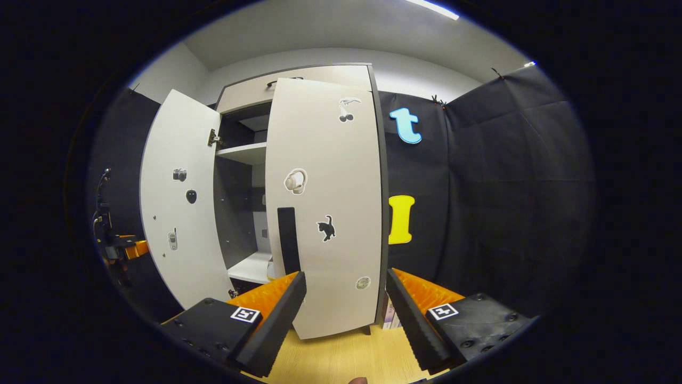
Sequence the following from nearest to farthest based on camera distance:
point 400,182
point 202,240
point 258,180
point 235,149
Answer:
1. point 202,240
2. point 235,149
3. point 258,180
4. point 400,182

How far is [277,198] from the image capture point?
1.129 ft

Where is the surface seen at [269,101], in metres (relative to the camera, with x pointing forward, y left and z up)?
(0.406, 0.215, 0.321)

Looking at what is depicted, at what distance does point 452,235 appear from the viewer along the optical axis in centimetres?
92.6

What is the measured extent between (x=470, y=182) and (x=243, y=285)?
1.284m

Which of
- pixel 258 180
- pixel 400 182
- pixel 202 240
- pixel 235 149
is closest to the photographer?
pixel 202 240

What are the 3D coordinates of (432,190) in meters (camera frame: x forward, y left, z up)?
(0.988, -0.584, 0.044)

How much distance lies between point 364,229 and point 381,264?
0.120 meters

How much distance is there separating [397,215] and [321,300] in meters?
0.729

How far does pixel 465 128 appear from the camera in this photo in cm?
82.3

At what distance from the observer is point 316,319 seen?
1.211 ft

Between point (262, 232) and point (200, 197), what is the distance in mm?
391

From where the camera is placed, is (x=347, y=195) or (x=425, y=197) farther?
(x=425, y=197)

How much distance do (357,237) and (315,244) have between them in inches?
3.86

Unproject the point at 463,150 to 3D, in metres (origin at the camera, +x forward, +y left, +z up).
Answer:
(0.868, -0.791, 0.334)

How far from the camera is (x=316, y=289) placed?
14.52 inches

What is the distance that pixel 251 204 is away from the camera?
684 millimetres

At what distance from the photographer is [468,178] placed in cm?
84.3

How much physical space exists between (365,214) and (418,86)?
140.5 cm

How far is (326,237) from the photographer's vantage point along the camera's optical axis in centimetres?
37.4

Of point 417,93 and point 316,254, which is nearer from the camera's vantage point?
point 316,254

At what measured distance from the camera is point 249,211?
662 millimetres

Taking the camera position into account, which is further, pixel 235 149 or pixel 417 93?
pixel 417 93
